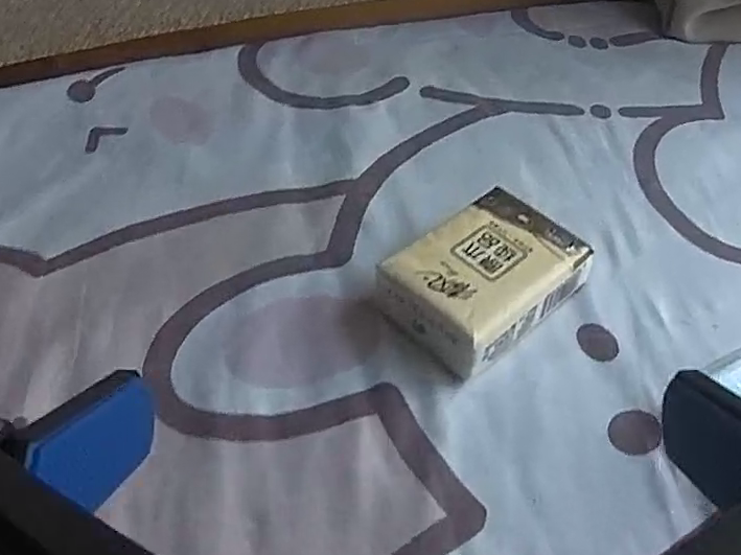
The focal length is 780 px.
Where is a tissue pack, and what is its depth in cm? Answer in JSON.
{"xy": [485, 278], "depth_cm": 29.5}
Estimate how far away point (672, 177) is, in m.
0.39
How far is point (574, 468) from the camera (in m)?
0.26
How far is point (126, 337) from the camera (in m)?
0.30
